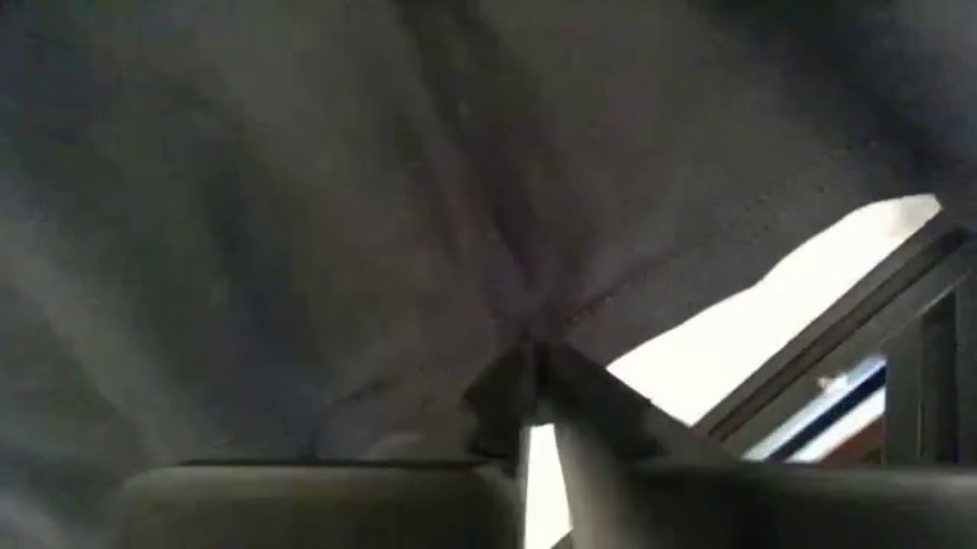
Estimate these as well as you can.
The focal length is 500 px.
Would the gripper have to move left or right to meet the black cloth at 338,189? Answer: Left
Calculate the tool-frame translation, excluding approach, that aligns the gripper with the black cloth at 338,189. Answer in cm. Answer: 4.4 centimetres left, 3.6 centimetres up
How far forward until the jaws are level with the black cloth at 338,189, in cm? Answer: ~1.2 centimetres
